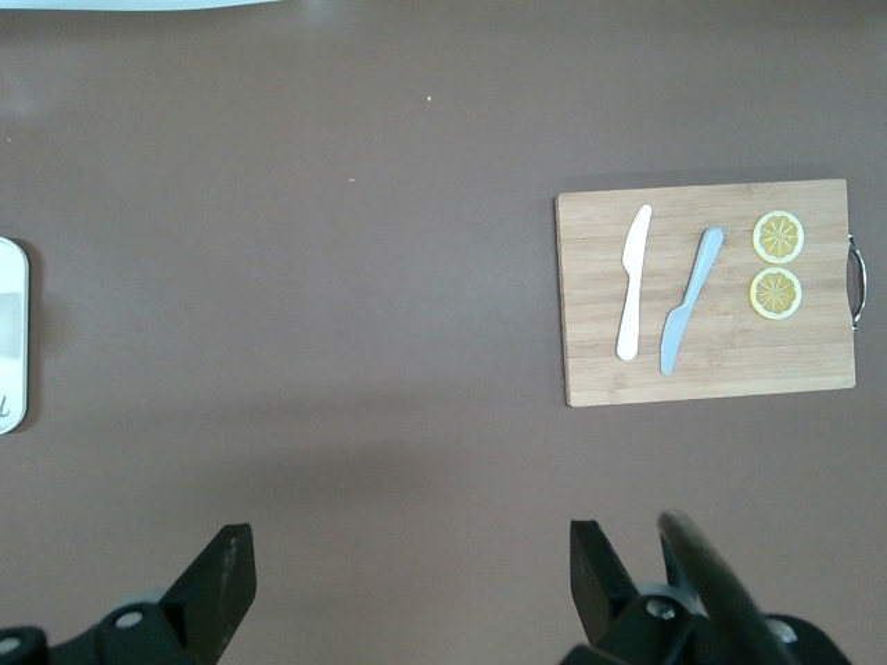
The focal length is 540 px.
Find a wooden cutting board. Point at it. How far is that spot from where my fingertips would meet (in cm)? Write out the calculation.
Where the fingertips would meet: pixel (411, 529), depth ≈ 16.4 cm
Wooden cutting board: pixel (738, 352), depth ≈ 59.8 cm
Ahead = object depth − fingertip depth = 59.8 − 16.4 = 43.4 cm
Right of the fingertips ≈ 33.7 cm
Down from the fingertips ≈ -4.0 cm
Straight-line distance = √(ahead² + right² + down²) = √(43.4² + 33.7² + (-4.0)²) = 55.1 cm
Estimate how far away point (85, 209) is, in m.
0.60
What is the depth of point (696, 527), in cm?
60.7
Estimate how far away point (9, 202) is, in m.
0.59
